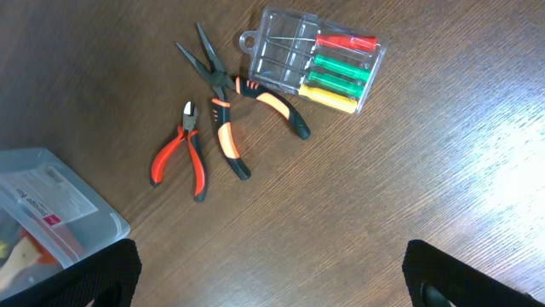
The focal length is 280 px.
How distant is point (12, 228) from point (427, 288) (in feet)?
1.71

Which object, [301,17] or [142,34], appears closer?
[301,17]

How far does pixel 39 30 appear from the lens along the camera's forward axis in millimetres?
336

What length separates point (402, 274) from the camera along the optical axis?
11.41 inches

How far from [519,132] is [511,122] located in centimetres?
1.1

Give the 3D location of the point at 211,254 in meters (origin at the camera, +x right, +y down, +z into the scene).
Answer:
(-0.072, 0.125, 0.338)

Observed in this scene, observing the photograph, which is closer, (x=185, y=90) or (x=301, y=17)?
(x=301, y=17)

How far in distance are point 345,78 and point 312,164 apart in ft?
0.30

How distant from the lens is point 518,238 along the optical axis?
0.851 feet

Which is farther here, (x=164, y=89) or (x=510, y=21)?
(x=164, y=89)

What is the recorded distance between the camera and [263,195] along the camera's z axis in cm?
30.9

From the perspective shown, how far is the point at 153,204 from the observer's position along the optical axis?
344mm

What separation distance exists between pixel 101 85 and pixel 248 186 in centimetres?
21.4

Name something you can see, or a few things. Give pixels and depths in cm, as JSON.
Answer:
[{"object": "bin", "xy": [51, 205], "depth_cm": 29.7}]

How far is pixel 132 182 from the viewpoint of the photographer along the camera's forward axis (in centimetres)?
34.4

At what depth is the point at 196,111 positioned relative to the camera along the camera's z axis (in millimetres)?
306

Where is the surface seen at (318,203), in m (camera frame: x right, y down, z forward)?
(0.051, 0.054, 0.297)

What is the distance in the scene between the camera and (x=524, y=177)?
0.25m
